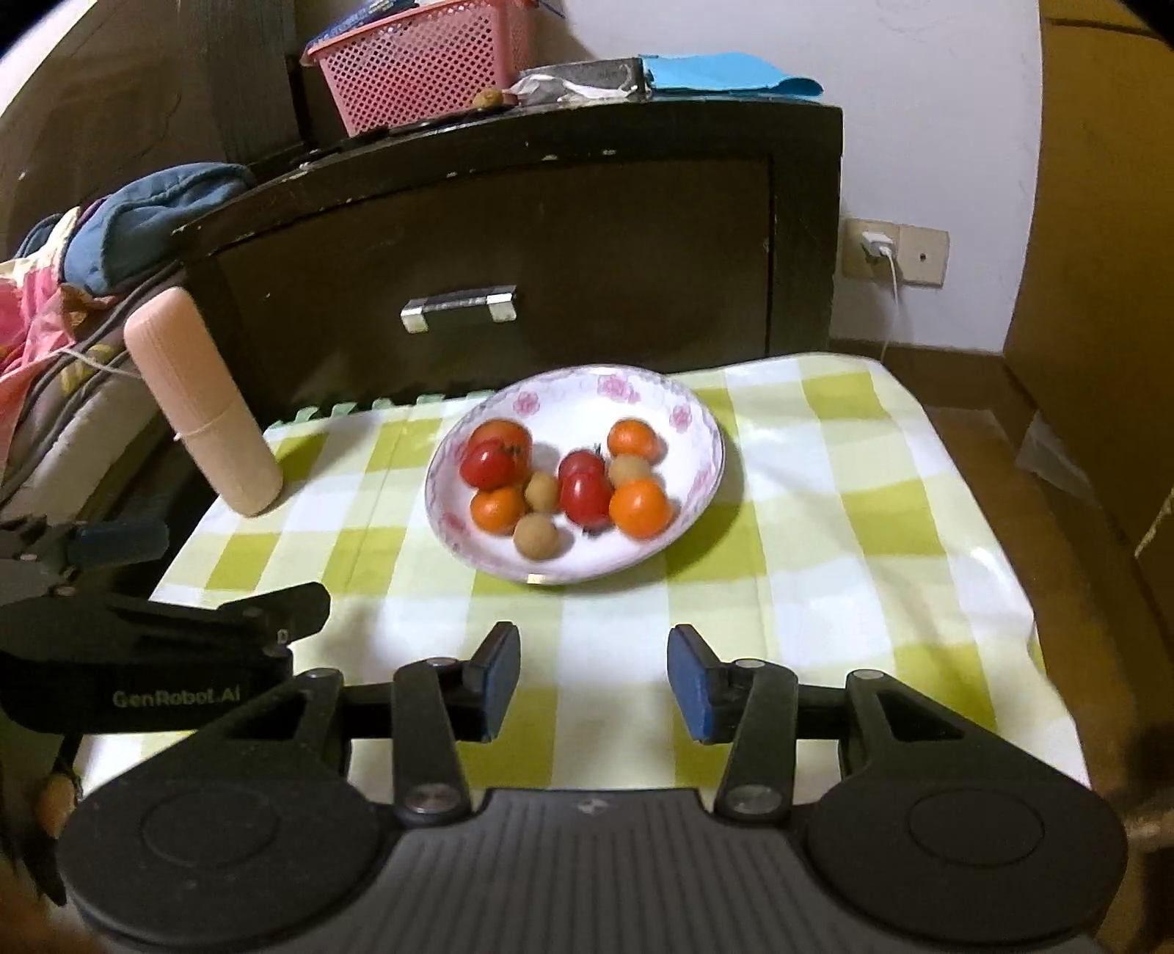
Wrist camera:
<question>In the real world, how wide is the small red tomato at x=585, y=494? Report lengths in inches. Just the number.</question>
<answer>1.1</answer>
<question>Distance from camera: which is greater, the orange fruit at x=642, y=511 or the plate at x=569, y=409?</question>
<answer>plate</answer>
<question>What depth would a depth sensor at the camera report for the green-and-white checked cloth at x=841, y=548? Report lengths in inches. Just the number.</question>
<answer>11.1</answer>
